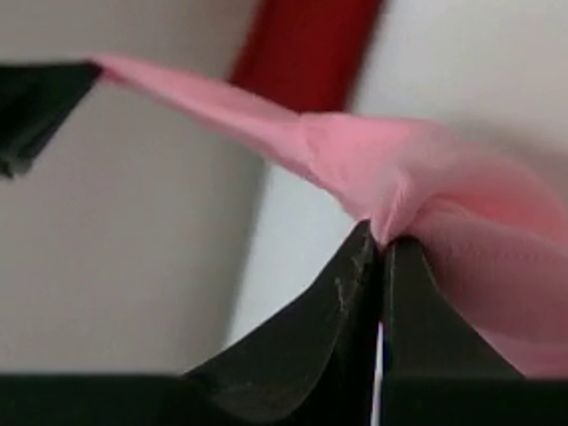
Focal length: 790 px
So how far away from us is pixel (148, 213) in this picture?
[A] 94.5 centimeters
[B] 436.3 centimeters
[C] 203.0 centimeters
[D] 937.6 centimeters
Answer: A
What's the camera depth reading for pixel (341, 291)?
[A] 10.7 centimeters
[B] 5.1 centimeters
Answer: A
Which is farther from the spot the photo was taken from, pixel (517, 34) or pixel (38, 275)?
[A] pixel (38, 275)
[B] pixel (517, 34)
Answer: A
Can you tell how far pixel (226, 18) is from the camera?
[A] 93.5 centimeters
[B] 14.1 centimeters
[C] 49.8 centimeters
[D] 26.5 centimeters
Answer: A
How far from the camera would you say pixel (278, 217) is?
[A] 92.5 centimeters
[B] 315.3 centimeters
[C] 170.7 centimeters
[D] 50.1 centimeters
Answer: A
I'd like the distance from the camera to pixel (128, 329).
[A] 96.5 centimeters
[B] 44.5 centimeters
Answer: A
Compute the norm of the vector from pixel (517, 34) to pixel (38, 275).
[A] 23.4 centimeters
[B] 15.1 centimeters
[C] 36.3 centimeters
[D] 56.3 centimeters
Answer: D
